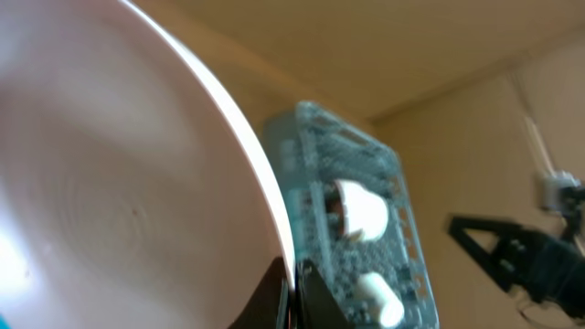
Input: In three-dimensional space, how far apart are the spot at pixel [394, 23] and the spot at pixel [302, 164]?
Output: Roughly 40 cm
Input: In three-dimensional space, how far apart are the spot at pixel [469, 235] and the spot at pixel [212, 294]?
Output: Roughly 31 cm
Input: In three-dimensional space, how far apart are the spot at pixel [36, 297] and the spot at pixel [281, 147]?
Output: Roughly 45 cm
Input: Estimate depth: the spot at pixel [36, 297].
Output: Roughly 13 cm
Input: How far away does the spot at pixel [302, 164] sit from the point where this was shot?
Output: Roughly 53 cm
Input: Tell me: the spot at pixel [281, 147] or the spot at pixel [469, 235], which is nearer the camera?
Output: The spot at pixel [469, 235]
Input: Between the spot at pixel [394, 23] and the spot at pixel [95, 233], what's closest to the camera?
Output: The spot at pixel [95, 233]
